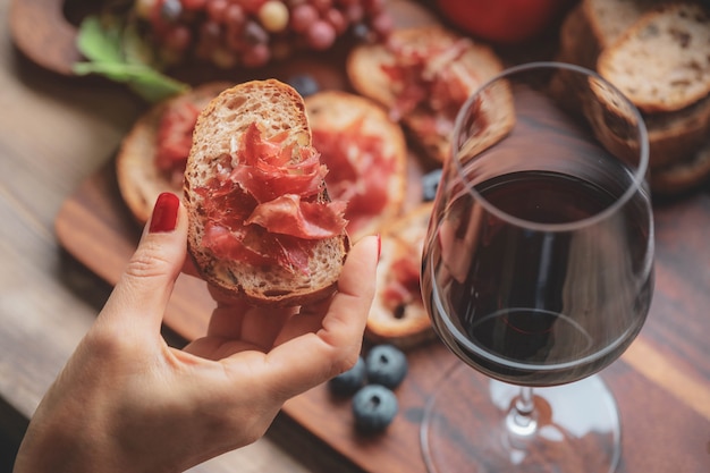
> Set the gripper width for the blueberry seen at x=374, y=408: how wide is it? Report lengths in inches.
0.8
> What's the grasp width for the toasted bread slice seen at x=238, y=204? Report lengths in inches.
2.1
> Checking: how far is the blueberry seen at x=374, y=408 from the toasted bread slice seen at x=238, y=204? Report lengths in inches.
5.0
